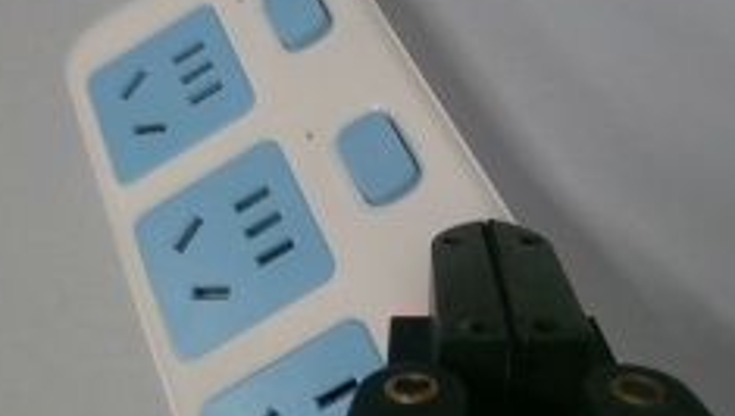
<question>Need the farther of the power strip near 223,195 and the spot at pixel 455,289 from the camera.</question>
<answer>the power strip near 223,195</answer>
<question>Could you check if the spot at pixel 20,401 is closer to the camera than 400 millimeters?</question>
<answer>yep</answer>
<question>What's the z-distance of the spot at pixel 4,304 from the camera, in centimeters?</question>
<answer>18.2 centimeters</answer>
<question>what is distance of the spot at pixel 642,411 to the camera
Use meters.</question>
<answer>0.065 meters</answer>
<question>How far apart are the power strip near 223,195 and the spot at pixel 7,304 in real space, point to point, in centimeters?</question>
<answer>8.5 centimeters</answer>
